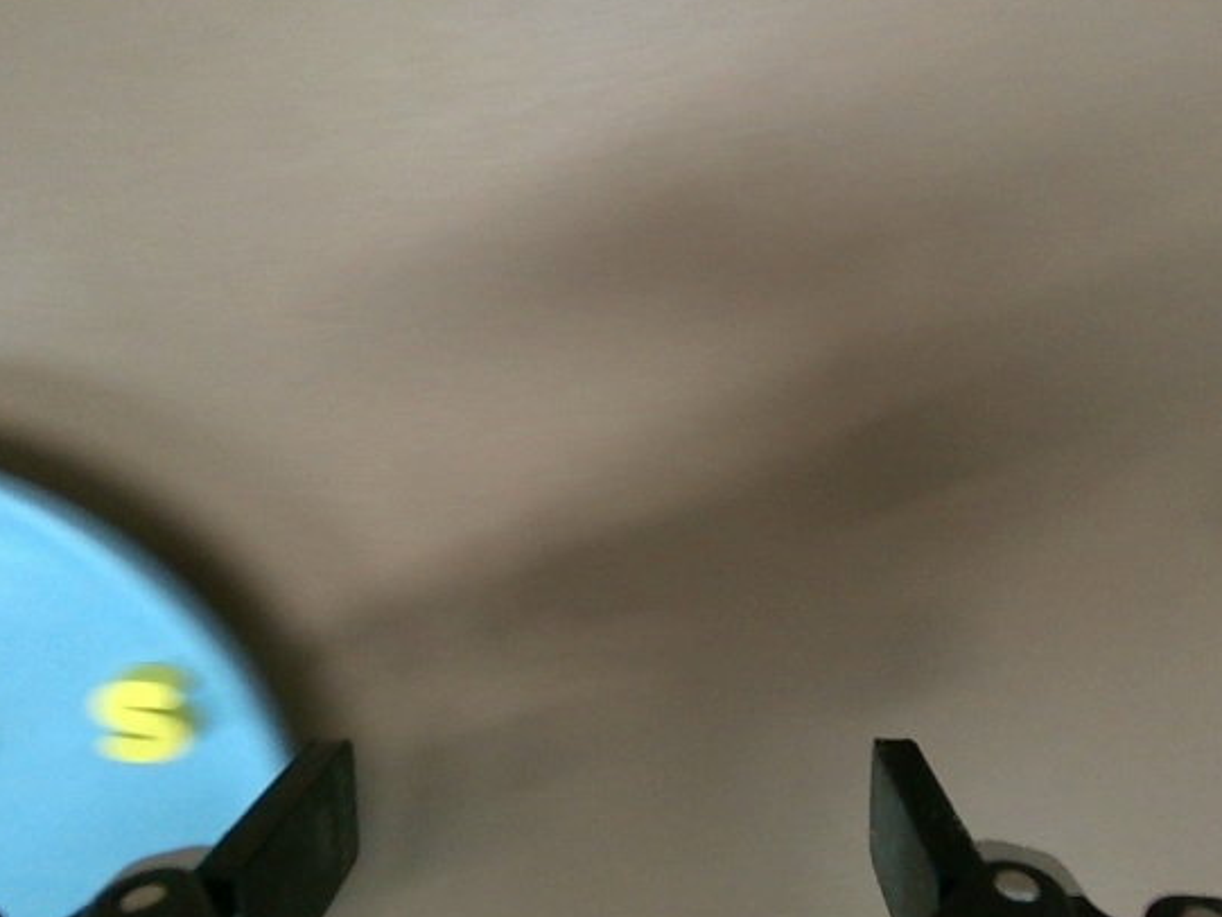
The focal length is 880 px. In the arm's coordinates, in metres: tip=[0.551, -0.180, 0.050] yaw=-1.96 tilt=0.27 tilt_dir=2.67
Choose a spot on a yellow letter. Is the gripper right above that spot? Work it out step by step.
Yellow letter: pixel (145, 710)
Going straight down, the gripper lands at: (634, 600)
Error right in the picture ~ -0.123 m
Error up in the picture ~ -0.024 m
Picture right, in the arm's axes = (cos(yaw), sin(yaw)) = (cos(-1.96), sin(-1.96)) = (-0.379, -0.925)
Picture up, in the arm's axes = (-sin(yaw), cos(yaw)) = (0.925, -0.379)
Move = error right * picture right + error up * picture up = -0.123 * (-0.379, -0.925) + (-0.024) * (0.925, -0.379) = (0.024, 0.123) m
New position = tip + move = (0.551, -0.180) + (0.024, 0.123) = (0.575, -0.057) m
Distance to move = sqrt(0.024**2 + 0.123**2) = 0.125 m
Lined up (within 0.02 m)? 0.125 >= 0.02, so no
